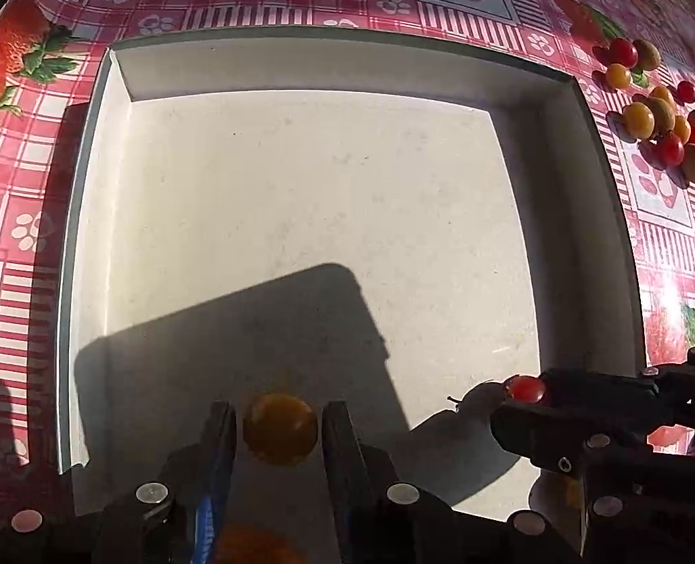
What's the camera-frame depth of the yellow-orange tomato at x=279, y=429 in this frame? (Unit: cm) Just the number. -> 12.0
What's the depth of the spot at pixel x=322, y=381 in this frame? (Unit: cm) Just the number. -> 14.6
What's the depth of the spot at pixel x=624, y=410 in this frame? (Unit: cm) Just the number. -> 11.5
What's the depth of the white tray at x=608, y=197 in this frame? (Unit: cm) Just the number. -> 15.8
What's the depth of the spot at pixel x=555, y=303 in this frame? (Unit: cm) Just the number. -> 17.1
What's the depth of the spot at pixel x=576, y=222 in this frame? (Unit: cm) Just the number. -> 17.9
